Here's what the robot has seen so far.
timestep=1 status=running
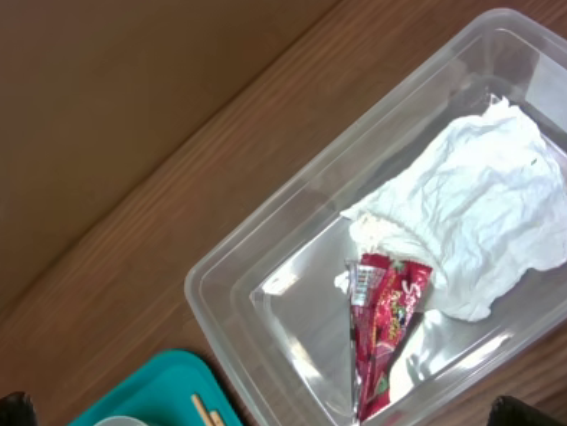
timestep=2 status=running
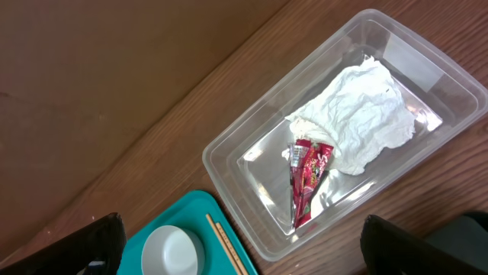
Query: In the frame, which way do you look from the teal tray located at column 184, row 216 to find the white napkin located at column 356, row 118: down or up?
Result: Up.
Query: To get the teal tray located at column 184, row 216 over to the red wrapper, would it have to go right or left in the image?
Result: Right.
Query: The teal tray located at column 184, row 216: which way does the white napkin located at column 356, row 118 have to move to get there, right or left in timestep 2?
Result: Left.
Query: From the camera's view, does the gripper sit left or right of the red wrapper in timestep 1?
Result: Left.
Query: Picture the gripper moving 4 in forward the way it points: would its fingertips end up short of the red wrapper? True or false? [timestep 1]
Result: True.
